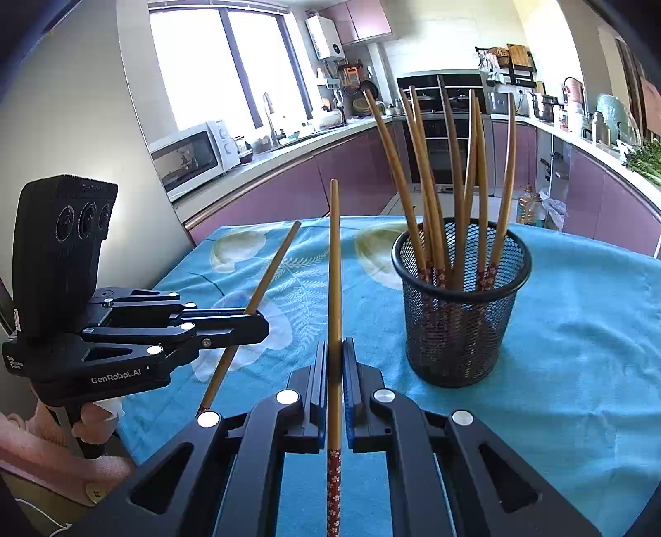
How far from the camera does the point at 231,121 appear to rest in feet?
4.462

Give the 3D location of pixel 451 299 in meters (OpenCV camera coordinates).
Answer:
(0.058, 0.007, 0.112)

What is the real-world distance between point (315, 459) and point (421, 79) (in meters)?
2.879

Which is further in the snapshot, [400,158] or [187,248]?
[400,158]

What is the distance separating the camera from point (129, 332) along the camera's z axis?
98mm

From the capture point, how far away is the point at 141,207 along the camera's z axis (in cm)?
43.0

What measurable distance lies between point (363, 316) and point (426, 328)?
106 millimetres

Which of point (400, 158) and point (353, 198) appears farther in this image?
point (400, 158)

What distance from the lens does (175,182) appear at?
744 millimetres

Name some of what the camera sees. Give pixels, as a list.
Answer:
- cloth-covered counter (578, 331)

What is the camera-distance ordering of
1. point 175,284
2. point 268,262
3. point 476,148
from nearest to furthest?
1. point 476,148
2. point 268,262
3. point 175,284

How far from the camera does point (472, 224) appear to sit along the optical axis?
158mm

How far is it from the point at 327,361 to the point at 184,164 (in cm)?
97.7

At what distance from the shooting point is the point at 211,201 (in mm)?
695

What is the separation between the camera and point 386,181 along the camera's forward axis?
1.981 meters

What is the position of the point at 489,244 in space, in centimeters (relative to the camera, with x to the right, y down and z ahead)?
(10.9, -2.8, 14.9)

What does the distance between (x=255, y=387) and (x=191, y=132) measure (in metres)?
0.966

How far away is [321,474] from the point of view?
139mm
